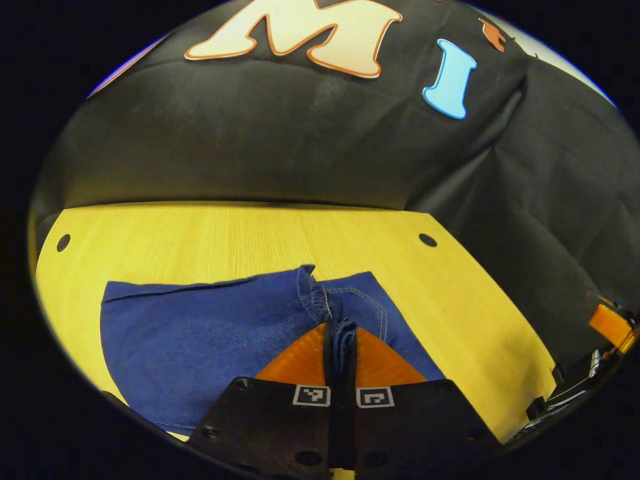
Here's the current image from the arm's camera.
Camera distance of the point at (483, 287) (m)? Estimated at 0.377 m.
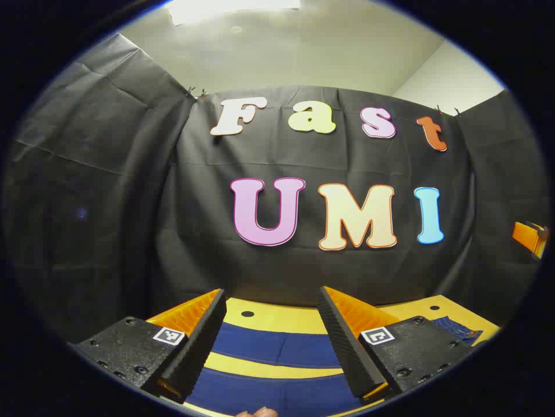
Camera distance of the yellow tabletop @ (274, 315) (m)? Estimated at 0.651 m.
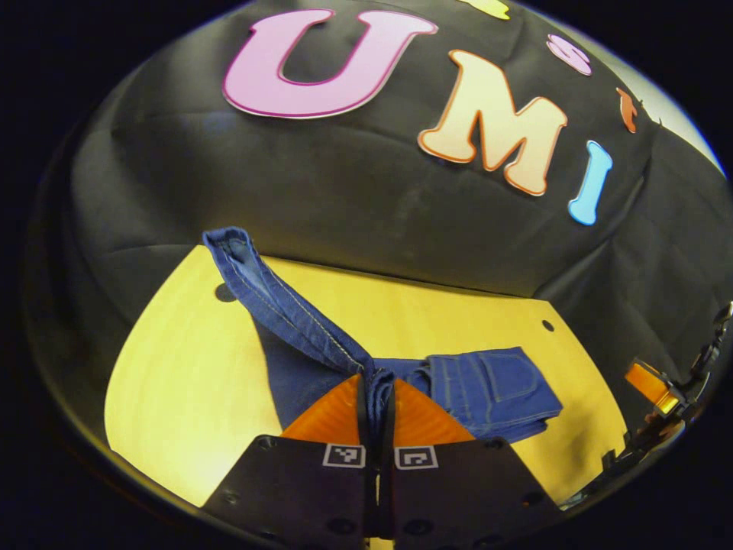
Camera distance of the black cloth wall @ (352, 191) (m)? Estimated at 0.411 m.
